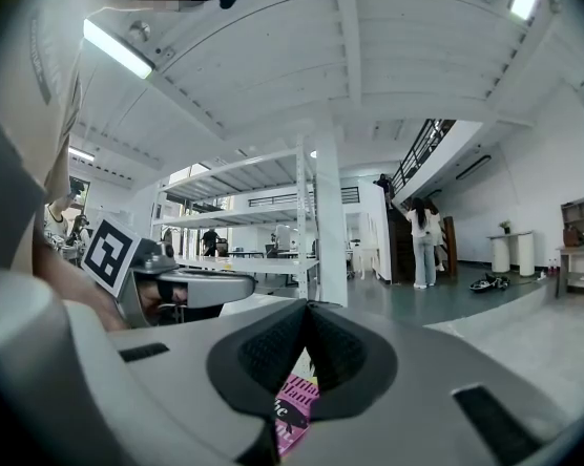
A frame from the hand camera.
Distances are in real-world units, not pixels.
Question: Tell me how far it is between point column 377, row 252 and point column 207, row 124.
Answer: 13.9 feet

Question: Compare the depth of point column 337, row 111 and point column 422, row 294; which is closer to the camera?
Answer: point column 337, row 111

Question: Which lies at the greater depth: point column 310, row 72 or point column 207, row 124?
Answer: point column 207, row 124

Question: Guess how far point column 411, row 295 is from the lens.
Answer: 6.8 feet

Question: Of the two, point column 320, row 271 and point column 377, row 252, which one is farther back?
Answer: point column 377, row 252

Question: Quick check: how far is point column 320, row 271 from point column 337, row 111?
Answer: 6.0 feet

